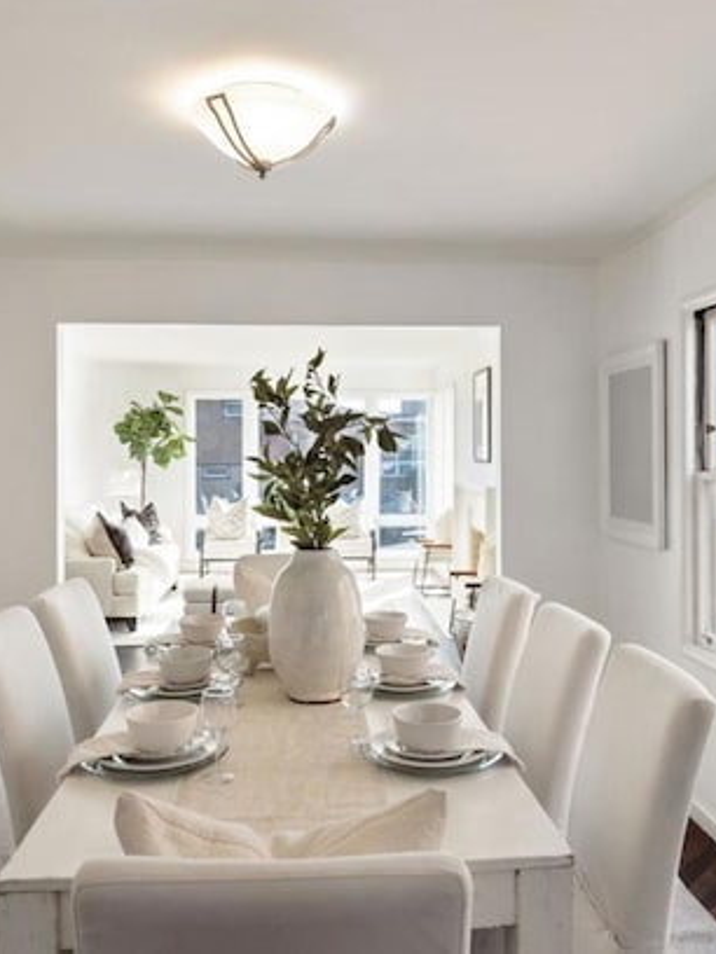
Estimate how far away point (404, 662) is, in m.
2.35
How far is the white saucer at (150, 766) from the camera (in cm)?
172.8
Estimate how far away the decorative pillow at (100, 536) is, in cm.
685.9
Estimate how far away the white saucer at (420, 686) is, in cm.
233.2
